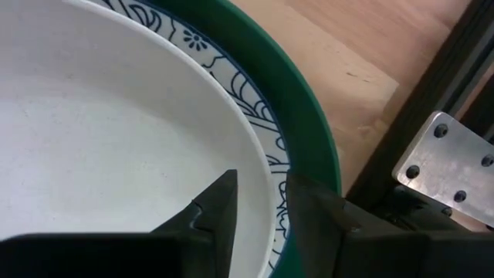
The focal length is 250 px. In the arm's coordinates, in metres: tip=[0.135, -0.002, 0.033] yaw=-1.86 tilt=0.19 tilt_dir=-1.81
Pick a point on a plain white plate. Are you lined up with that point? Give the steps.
Plain white plate: at (101, 132)
Where the gripper would land: (256, 157)
Offset right in the picture ≈ -0.079 m
Offset up in the picture ≈ 0.012 m
Picture right, in the arm's axes = (cos(yaw), sin(yaw)) = (cos(-1.86), sin(-1.86)) = (-0.285, -0.958)
Picture up, in the arm's axes = (-sin(yaw), cos(yaw)) = (0.958, -0.285)
Move = offset right · picture right + offset up · picture up = -0.079 · (-0.285, -0.958) + 0.012 · (0.958, -0.285) = (0.034, 0.072) m
Goal = tip + move = (0.135, -0.002) + (0.034, 0.072) = (0.169, 0.070) m
Length of the move = √(0.034² + 0.072²) = 0.080 m
Lined up (within 0.02 m)? 0.080 ≥ 0.02, so no
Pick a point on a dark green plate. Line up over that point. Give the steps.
Dark green plate: at (297, 100)
Where the gripper would land: (256, 157)
Offset right in the picture ≈ 0.022 m
Offset up in the picture ≈ 0.027 m
Picture right, in the arm's axes = (cos(yaw), sin(yaw)) = (cos(-1.86), sin(-1.86)) = (-0.285, -0.958)
Picture up, in the arm's axes = (-sin(yaw), cos(yaw)) = (0.958, -0.285)
Move = offset right · picture right + offset up · picture up = 0.022 · (-0.285, -0.958) + 0.027 · (0.958, -0.285) = (0.020, -0.029) m
Goal = tip + move = (0.135, -0.002) + (0.020, -0.029) = (0.155, -0.031) m
Length of the move = √(0.020² + (-0.029)²) = 0.035 m
Lined up to begin with (within 0.02 m)? 0.035 ≥ 0.02, so no
